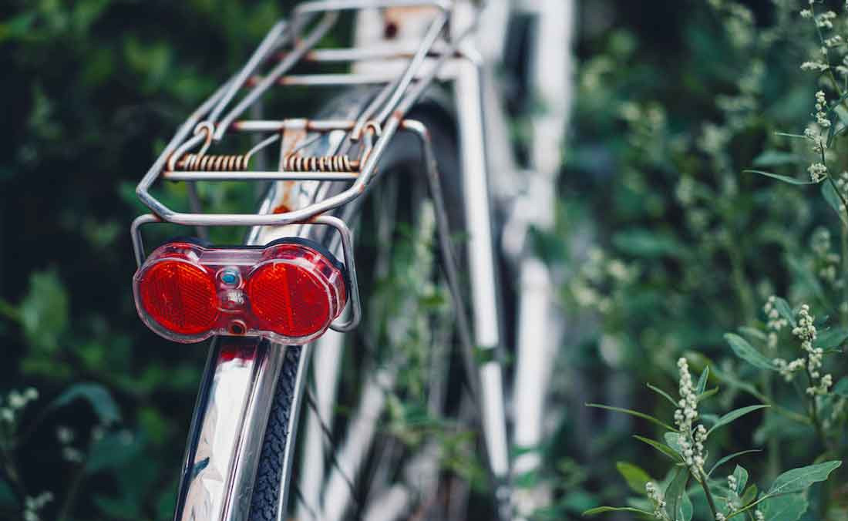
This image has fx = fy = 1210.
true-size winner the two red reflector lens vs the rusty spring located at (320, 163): the two red reflector lens
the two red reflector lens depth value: 25 inches
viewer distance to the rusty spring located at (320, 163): 26 inches
